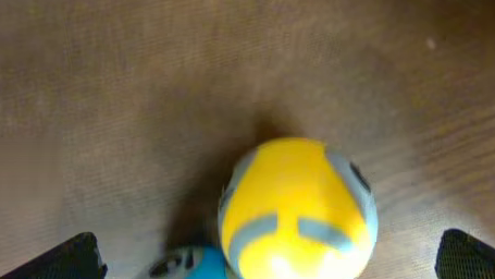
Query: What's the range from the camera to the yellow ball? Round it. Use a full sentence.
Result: From the look of it, the yellow ball is 11 cm from the camera.
